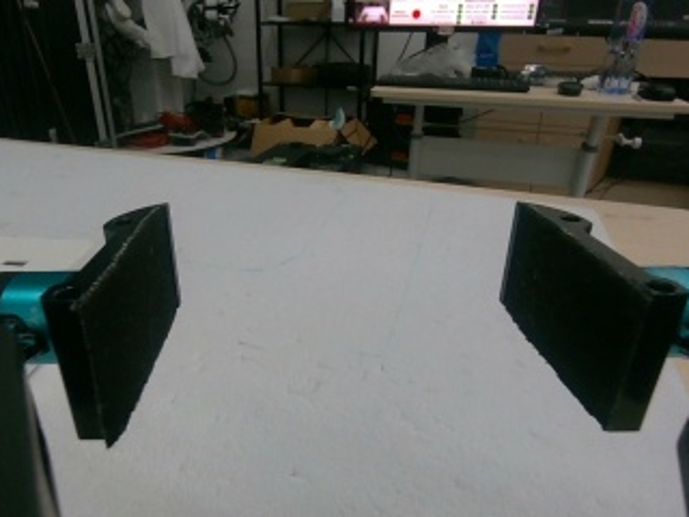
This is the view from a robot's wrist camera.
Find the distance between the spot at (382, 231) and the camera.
Looks like 337 millimetres.
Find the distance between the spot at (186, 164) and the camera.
Looks like 474 millimetres.
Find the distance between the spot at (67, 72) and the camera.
Looks like 2153 millimetres.
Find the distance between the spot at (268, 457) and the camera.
Looks like 159 millimetres.
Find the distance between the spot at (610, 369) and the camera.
Looks like 83 millimetres.
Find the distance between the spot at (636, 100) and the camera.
Looks like 1247 millimetres.
